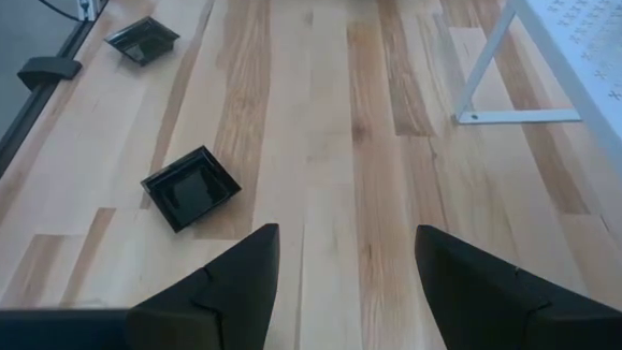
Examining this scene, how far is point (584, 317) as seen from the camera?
49 millimetres

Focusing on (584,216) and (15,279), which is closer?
(15,279)

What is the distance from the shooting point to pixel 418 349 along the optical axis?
240 mm

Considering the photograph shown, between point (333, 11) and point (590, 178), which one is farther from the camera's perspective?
point (333, 11)

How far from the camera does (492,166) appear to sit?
1.073 feet

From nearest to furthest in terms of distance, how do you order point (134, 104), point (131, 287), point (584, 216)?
1. point (131, 287)
2. point (584, 216)
3. point (134, 104)

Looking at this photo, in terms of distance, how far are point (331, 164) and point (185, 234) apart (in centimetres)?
14.1

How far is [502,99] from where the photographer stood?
0.376m

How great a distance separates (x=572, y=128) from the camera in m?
0.354

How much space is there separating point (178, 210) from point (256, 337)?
234mm

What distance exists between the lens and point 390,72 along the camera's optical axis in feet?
1.312

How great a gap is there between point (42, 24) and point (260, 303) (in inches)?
21.26

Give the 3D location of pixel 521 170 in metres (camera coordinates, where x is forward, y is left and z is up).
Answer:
(0.325, -0.198, 0.005)

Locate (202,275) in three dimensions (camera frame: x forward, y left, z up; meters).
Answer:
(0.071, 0.022, -0.021)

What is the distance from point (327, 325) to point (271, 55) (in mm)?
305

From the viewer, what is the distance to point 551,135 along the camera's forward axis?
0.349 meters

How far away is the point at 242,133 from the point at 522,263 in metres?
0.271

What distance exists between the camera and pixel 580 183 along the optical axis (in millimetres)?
317

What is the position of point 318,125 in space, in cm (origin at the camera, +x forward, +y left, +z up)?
(35.4, -0.8, 5.0)

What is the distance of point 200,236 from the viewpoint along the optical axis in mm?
286

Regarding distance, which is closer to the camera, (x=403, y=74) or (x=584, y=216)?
(x=584, y=216)

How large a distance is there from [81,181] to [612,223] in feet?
1.535

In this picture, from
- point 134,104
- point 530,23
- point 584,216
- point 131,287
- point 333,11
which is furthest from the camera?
point 333,11
